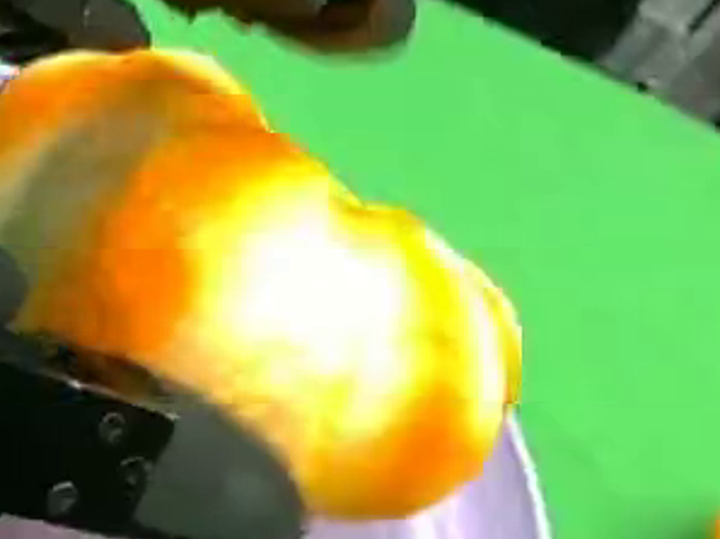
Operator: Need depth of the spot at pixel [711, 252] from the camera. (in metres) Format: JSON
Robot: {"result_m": 0.449}
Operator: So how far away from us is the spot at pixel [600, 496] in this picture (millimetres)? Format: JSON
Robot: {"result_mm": 288}
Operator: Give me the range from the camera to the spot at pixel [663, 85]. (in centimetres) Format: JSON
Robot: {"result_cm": 96.4}
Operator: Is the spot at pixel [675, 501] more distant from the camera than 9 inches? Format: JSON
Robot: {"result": true}
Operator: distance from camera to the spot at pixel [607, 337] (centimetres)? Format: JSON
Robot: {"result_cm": 35.2}
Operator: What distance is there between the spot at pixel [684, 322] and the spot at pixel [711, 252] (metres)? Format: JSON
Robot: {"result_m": 0.073}
